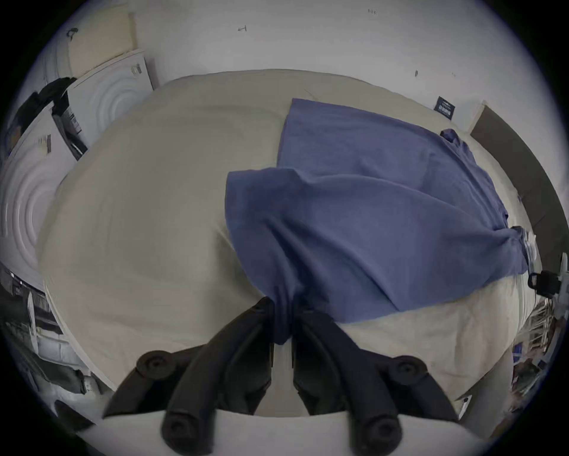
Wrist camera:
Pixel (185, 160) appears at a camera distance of 19.3 centimetres.
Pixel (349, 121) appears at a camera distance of 23.0 centimetres.
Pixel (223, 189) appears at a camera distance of 17.1 centimetres.
